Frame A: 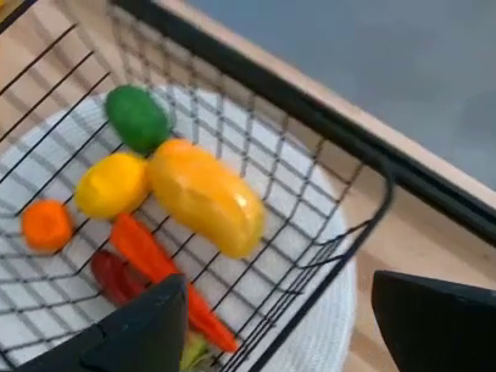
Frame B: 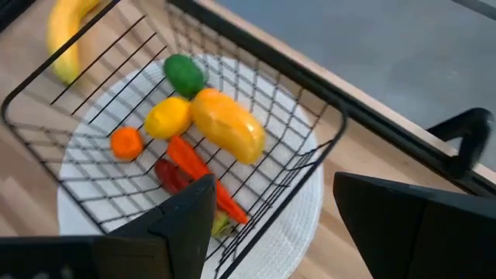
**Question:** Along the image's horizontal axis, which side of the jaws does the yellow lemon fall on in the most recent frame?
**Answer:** left

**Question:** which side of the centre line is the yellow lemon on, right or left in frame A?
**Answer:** left

